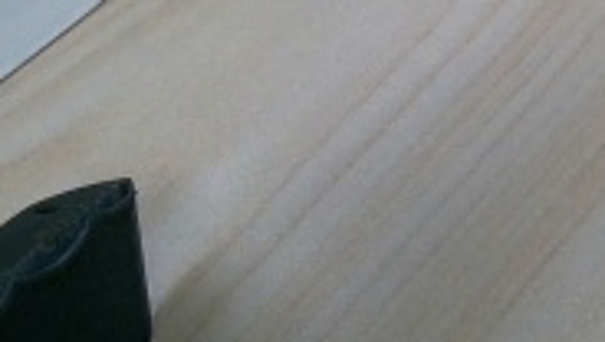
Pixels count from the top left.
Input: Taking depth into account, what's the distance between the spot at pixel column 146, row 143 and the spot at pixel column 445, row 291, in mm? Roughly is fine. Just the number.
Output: 51
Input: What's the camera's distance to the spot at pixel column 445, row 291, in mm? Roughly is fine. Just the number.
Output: 97
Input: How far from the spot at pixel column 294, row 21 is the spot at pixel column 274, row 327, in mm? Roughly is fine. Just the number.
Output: 51
